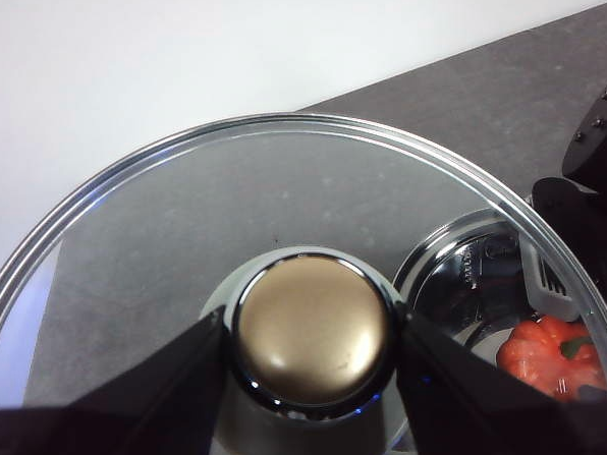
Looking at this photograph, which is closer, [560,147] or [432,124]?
[560,147]

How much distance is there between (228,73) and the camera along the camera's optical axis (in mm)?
726

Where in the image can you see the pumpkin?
(548, 350)

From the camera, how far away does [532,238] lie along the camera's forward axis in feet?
0.613

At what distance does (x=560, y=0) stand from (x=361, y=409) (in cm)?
85.8

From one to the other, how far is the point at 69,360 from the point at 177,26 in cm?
47.4

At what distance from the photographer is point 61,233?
0.605 feet

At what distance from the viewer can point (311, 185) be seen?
68.3cm

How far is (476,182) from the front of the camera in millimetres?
190

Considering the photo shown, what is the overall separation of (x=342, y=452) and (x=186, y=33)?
67.8 centimetres

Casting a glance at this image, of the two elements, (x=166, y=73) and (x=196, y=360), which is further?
(x=166, y=73)

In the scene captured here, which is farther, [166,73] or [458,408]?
[166,73]

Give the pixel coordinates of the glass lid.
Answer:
(233, 205)

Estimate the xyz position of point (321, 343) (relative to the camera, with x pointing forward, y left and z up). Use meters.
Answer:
(0.109, -0.004, -0.027)

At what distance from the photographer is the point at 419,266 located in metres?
0.354

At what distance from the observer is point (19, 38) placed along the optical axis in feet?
2.097

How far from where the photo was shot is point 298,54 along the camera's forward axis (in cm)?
72.6

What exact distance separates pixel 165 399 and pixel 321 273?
0.048 metres

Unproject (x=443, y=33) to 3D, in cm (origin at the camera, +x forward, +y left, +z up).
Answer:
(74.6, -22.7, 31.5)
